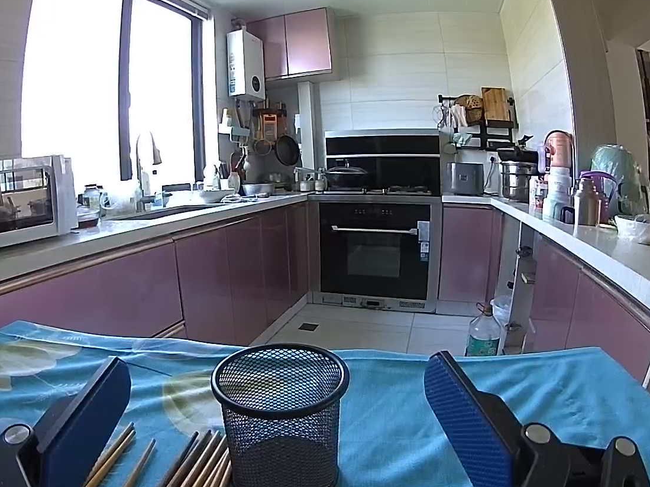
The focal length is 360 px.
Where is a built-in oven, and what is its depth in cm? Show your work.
Pixel: (380, 245)
Endpoints: (374, 308), (379, 195)
Apparent span = √((379 − 374)² + (308 − 195)²) = 113 px
Real span ≈ 78.4 cm
Distance from the camera = focal length × real span ÷ apparent span = 360 × 78.4 ÷ 113 = 249.8 cm
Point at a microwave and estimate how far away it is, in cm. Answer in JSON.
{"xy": [8, 200], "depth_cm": 81.5}
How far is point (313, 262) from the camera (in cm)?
259.5
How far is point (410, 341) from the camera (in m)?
1.972
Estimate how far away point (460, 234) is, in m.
2.104
